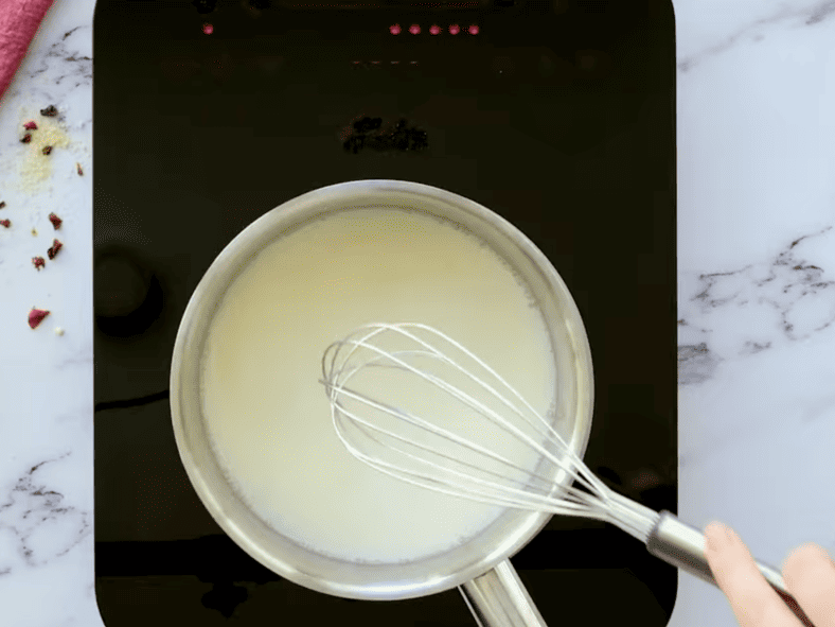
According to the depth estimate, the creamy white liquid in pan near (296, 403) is fifty-nine centimetres from the camera.
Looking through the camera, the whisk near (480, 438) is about fifty-nine centimetres away.
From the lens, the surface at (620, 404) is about sixty-two centimetres away.
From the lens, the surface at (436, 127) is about sixty-three centimetres away.
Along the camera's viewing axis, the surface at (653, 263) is sixty-two centimetres out.
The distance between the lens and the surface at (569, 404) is fifty-six centimetres.
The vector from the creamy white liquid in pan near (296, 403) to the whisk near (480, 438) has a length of nine centimetres.
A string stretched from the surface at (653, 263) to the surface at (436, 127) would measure thirteen centimetres.
